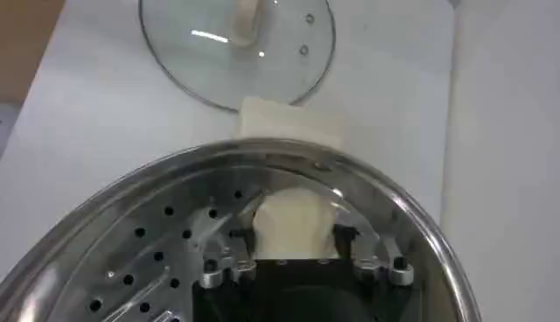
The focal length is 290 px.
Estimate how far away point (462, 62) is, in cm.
49.3
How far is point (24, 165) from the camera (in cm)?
31.9
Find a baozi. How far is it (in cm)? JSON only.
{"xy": [293, 223], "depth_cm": 19.5}
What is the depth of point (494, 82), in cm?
42.5
